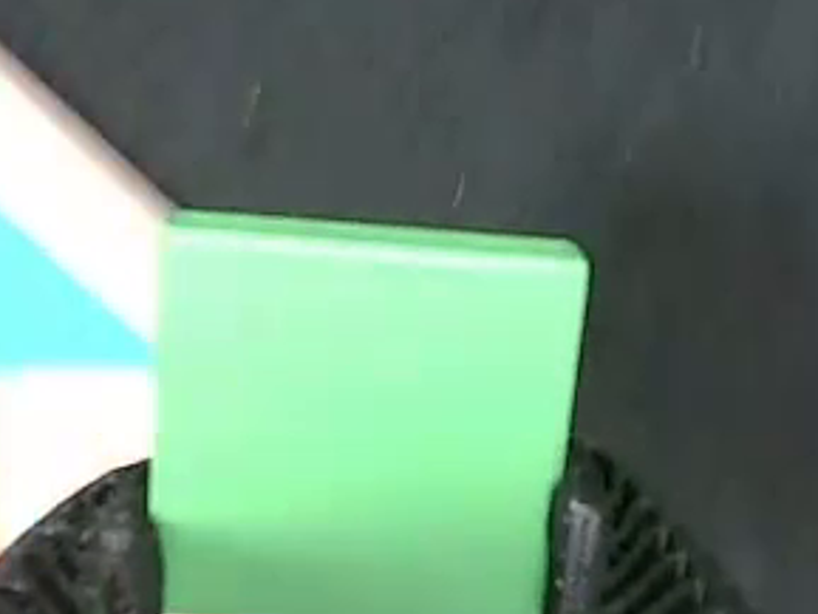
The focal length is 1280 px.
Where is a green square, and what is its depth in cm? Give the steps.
Location: (366, 377)
Edges: (158, 409), (564, 441)
Apparent size = √((564 − 158)² + (441 − 409)²) = 407 px
Real size ≈ 3.9 cm
Depth = focal length × real size ÷ apparent size = 1280 × 3.9 ÷ 407 = 12.3 cm
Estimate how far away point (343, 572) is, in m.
0.127
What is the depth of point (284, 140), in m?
0.172
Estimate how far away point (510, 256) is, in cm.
12.0
